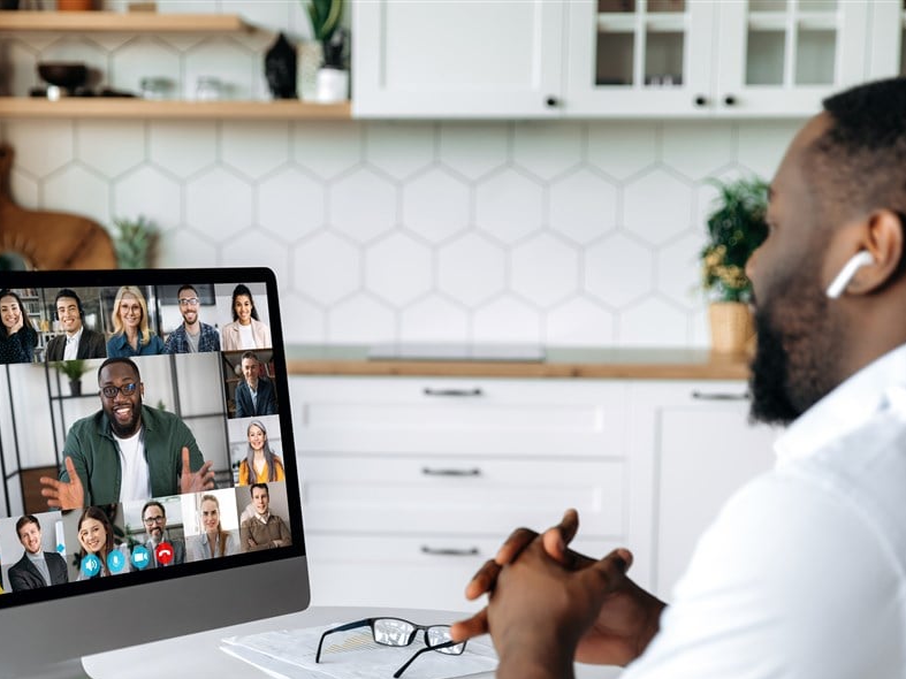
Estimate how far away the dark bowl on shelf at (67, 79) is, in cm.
391.4
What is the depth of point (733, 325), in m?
3.812
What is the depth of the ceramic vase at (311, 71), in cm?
387.9
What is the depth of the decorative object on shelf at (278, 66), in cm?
388.7
